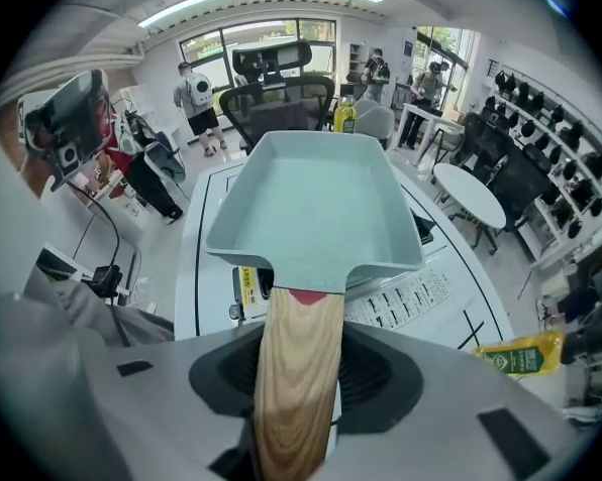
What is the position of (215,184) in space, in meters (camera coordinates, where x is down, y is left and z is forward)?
(-0.170, 0.256, 0.412)

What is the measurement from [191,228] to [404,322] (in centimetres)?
46.0

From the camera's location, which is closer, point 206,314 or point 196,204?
point 206,314

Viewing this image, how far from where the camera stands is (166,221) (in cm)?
144.8

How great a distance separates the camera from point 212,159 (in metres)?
2.230

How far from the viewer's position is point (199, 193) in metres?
0.398

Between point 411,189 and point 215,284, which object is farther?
point 411,189

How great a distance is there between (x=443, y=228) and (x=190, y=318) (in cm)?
52.3

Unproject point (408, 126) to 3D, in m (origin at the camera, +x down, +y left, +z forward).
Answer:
(-1.872, -1.725, 1.828)

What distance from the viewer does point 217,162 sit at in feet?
6.998

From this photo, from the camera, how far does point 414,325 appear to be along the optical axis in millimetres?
169

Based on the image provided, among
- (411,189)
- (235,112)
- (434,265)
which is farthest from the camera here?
(235,112)

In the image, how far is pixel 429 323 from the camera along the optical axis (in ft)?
0.547

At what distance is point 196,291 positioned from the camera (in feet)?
0.777

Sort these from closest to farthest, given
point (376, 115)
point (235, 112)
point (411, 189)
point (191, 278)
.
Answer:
1. point (191, 278)
2. point (411, 189)
3. point (235, 112)
4. point (376, 115)

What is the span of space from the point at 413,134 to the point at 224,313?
10.912ft

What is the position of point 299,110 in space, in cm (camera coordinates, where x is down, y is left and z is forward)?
(-61.4, 1.0, 59.6)

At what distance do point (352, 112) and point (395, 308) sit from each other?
0.430 metres

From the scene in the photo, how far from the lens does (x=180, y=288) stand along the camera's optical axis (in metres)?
0.241

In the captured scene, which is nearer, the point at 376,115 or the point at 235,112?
the point at 235,112

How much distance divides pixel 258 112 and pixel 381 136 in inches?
39.32

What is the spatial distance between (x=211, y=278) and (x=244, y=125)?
29.77 inches

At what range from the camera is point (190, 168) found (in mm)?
2192
